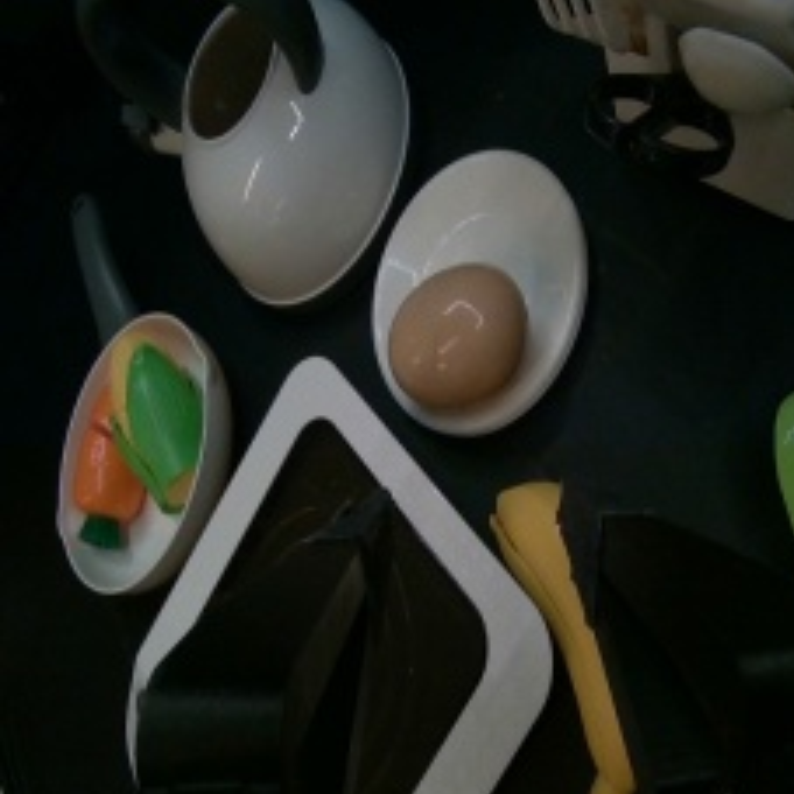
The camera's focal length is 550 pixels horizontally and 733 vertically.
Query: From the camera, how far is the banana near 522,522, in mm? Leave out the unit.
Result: 199
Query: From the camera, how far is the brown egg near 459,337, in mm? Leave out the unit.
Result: 209
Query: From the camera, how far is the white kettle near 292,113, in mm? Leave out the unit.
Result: 237
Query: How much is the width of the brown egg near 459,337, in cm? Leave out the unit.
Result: 5.3
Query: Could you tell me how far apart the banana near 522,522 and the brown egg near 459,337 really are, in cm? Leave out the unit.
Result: 5.7
